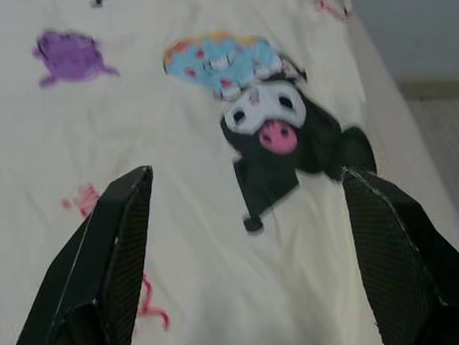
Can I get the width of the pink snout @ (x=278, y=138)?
Looks like 4.1 centimetres.
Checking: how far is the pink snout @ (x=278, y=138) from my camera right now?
That's 43.0 centimetres.
